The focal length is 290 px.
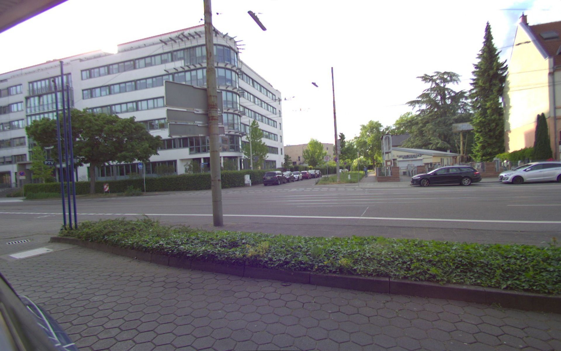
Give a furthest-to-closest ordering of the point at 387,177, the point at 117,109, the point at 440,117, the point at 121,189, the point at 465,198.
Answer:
1. the point at 440,117
2. the point at 117,109
3. the point at 121,189
4. the point at 387,177
5. the point at 465,198

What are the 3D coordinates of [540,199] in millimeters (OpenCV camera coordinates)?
(10663, 988, 11753)

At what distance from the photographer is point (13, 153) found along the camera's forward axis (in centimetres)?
5386

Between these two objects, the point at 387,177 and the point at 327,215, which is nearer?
the point at 327,215

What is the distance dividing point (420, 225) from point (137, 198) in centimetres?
2612

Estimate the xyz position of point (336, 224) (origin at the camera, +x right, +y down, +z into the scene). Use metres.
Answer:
(1.93, 1.57, 9.40)

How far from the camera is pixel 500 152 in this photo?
38.2 meters

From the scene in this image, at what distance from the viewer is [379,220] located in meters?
9.66

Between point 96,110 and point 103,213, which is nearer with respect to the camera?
point 103,213

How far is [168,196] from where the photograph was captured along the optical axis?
2675 centimetres

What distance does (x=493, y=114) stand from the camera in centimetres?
3785

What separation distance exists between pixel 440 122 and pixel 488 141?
115ft

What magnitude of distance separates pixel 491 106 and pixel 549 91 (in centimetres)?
1152

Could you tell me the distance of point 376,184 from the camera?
27.7 metres

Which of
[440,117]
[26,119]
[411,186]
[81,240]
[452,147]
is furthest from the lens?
[440,117]

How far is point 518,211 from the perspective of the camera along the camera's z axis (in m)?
9.59

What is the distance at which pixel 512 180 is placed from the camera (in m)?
21.3

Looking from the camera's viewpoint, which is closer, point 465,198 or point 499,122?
point 465,198

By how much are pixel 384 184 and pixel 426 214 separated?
59.3 ft

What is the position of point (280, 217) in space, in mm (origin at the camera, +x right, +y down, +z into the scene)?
(171, 1622, 11313)

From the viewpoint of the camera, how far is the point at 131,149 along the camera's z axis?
3167cm

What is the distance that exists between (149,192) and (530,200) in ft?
112

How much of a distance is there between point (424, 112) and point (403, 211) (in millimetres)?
75842
